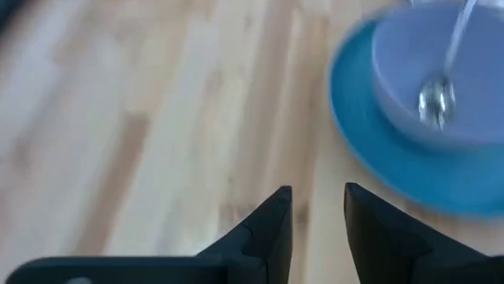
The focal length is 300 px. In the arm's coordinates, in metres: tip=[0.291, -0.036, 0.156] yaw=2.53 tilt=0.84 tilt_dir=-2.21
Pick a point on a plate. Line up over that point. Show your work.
Plate: at (493, 182)
Going straight down, the gripper lands at: (296, 261)
Gap right in the picture ≈ 0.187 m
Gap up in the picture ≈ 0.069 m
Picture right, in the arm's axes = (cos(yaw), sin(yaw)) = (cos(2.53), sin(2.53)) = (-0.819, 0.574)
Picture up, in the arm's axes = (-sin(yaw), cos(yaw)) = (-0.574, -0.819)
Move = gap right * picture right + gap up * picture up = 0.187 * (-0.819, 0.574) + 0.069 * (-0.574, -0.819) = (-0.193, 0.051) m
Goal = tip + move = (0.291, -0.036) + (-0.193, 0.051) = (0.098, 0.015) m
Length of the move = sqrt((-0.193)^2 + 0.051^2) = 0.200 m
Lined up already (within 0.02 m)? 0.200 >= 0.02, so no
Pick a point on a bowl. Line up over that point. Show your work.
Bowl: at (503, 71)
Going straight down, the gripper lands at: (296, 261)
Gap right in the picture ≈ 0.200 m
Gap up in the picture ≈ 0.165 m
Picture right, in the arm's axes = (cos(yaw), sin(yaw)) = (cos(2.53), sin(2.53)) = (-0.819, 0.574)
Picture up, in the arm's axes = (-sin(yaw), cos(yaw)) = (-0.574, -0.819)
Move = gap right * picture right + gap up * picture up = 0.200 * (-0.819, 0.574) + 0.165 * (-0.574, -0.819) = (-0.259, -0.020) m
Goal = tip + move = (0.291, -0.036) + (-0.259, -0.020) = (0.032, -0.056) m
Length of the move = sqrt((-0.259)^2 + (-0.020)^2) = 0.260 m
Lined up already (within 0.02 m)? 0.260 >= 0.02, so no
